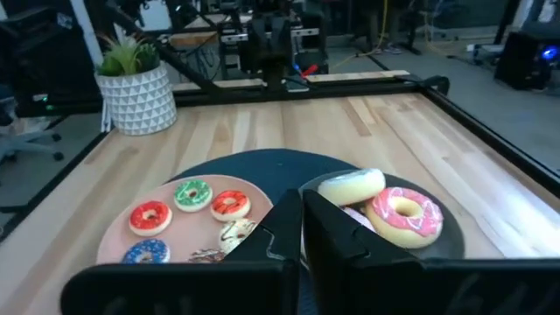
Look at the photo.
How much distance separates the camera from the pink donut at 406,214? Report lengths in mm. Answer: 324 millimetres
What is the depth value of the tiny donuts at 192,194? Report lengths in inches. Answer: 15.1 inches
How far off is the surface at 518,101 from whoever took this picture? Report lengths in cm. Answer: 267.6 centimetres
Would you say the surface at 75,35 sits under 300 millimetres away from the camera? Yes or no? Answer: no
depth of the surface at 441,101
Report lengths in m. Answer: 0.620 metres
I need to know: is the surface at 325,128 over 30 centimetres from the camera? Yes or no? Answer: yes
